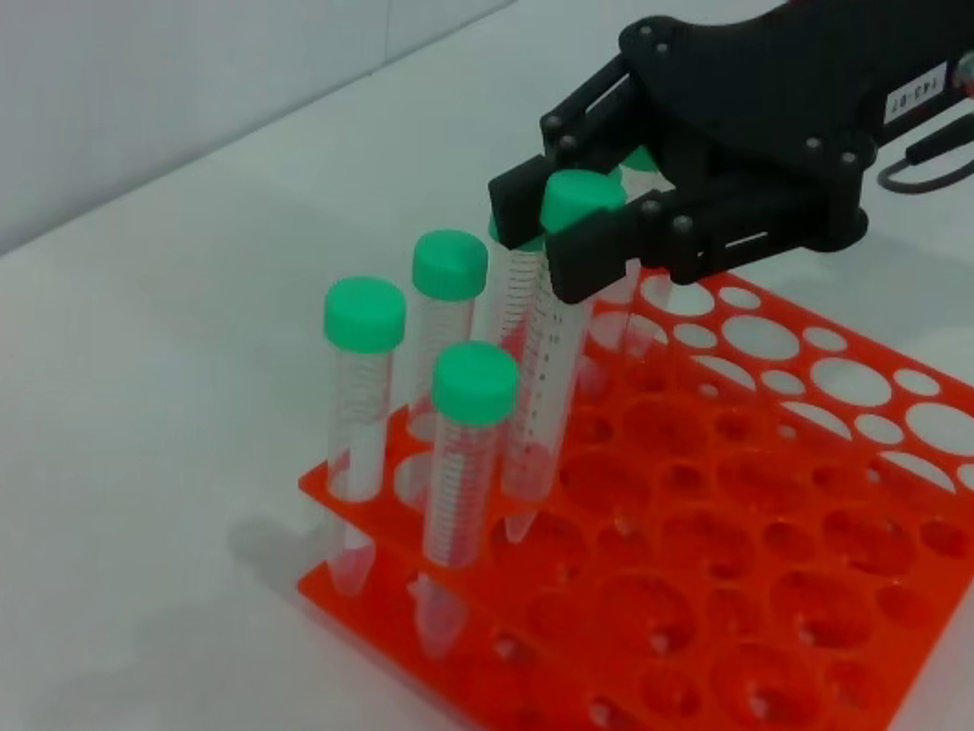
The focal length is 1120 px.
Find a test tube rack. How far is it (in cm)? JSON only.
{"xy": [776, 510], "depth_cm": 35.7}
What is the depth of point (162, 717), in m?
0.317
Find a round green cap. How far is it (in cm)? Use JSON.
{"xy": [363, 304], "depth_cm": 27.2}
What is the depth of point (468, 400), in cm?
25.9
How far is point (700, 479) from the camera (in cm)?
35.7
